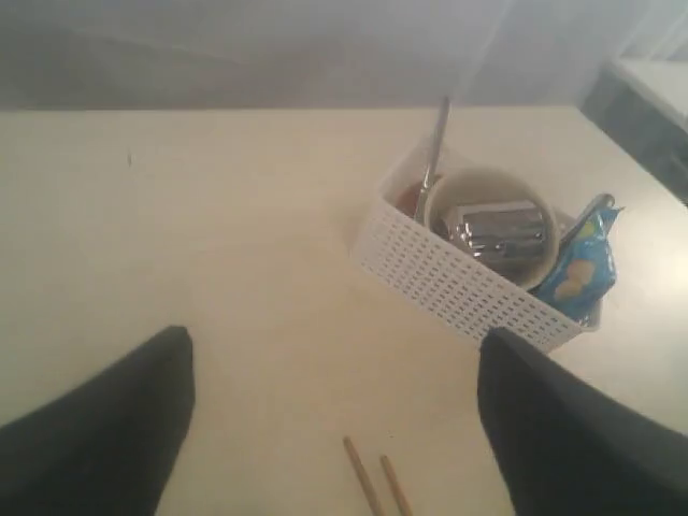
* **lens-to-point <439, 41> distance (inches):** 33.3
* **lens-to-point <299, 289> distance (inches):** 18.6
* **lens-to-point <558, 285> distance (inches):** 18.3
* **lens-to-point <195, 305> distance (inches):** 16.7
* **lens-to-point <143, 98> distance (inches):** 25.9
